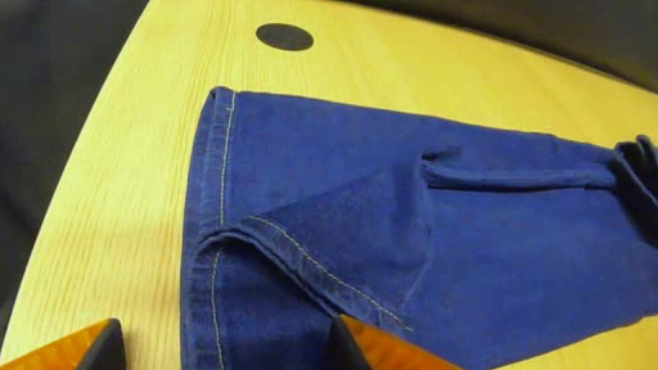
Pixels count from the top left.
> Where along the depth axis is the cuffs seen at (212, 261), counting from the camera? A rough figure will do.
Approx. 17 centimeters
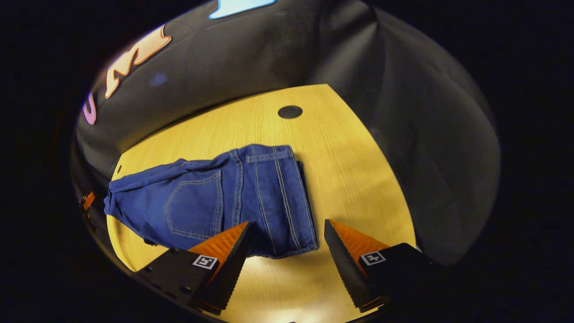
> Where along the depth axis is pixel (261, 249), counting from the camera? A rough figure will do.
Approx. 14 centimeters
